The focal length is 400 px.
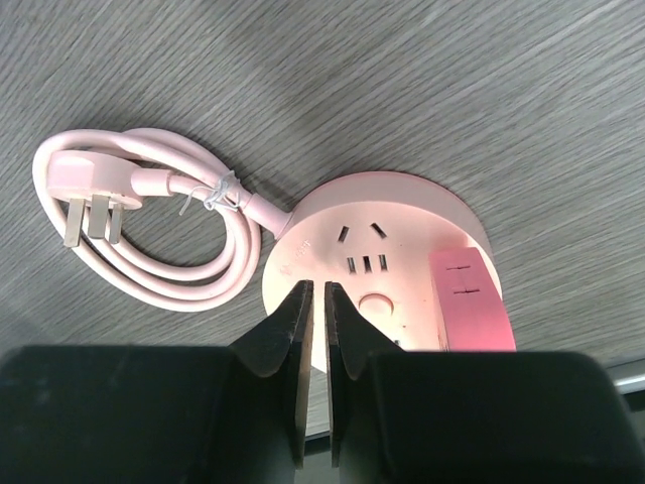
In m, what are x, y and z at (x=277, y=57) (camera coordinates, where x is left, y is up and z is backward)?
(0.018, 0.070, -0.150)

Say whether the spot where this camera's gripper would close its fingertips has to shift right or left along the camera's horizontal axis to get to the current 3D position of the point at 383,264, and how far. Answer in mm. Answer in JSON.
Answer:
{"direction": "right", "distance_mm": 26}

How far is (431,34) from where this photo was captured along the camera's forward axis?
137mm

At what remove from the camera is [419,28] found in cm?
13.6

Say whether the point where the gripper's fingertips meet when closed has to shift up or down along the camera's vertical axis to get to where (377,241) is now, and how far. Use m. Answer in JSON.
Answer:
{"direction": "up", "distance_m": 0.018}

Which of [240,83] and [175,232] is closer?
[240,83]

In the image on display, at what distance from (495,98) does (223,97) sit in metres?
0.106

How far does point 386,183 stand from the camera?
0.156 m

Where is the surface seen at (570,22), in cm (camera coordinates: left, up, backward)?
(-8.1, 7.2, -12.8)

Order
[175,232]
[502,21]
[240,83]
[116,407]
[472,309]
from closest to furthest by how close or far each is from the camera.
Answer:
[116,407]
[472,309]
[502,21]
[240,83]
[175,232]

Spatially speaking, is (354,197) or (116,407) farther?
(354,197)

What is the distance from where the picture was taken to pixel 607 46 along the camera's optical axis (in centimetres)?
12.9

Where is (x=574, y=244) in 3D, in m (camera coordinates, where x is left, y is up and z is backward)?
(-0.107, -0.001, -0.168)

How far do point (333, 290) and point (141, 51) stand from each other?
123 millimetres

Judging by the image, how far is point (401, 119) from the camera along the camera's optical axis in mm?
153

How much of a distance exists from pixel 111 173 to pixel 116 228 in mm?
46

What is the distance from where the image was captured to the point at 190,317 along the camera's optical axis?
0.234 meters

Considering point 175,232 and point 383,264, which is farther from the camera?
point 175,232

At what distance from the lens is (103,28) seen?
0.155 metres

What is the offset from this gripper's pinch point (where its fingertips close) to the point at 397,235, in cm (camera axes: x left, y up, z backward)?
(-3.0, 2.0, 0.3)

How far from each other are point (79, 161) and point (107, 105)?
0.115 ft

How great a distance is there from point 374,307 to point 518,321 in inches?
3.26

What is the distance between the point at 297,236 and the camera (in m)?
0.155

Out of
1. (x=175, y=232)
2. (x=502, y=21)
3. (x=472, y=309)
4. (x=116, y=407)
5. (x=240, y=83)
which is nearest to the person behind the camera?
(x=116, y=407)

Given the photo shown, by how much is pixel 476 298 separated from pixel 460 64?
8.4cm

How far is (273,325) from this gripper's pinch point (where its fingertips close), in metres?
0.053

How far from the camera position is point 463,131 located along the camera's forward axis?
0.152m
